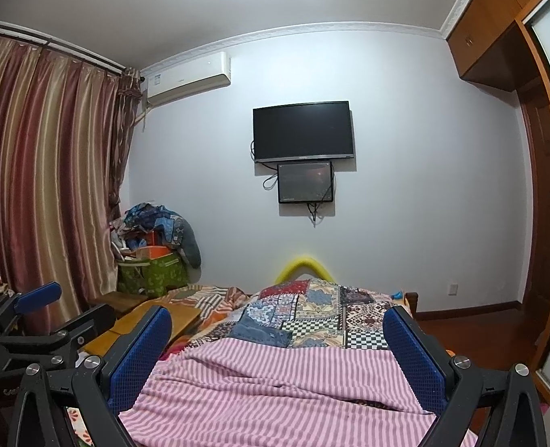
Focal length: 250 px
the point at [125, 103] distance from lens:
2.0 meters.
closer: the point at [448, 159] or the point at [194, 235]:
The point at [448, 159].
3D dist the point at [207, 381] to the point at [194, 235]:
1.7 meters.
